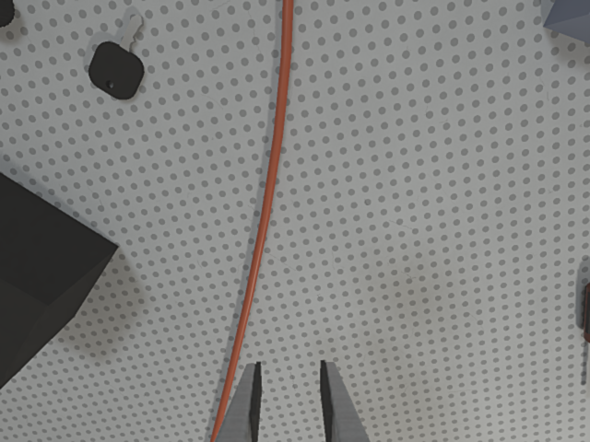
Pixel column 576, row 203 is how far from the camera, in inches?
Depth: 8.6 in.
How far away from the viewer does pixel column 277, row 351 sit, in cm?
Maybe 25.8 cm.
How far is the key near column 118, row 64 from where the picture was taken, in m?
0.194 m from the camera.
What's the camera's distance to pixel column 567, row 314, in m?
About 0.244 m from the camera.
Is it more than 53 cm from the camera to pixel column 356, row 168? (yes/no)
No.
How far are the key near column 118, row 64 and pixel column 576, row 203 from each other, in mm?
Straight line: 271 mm.
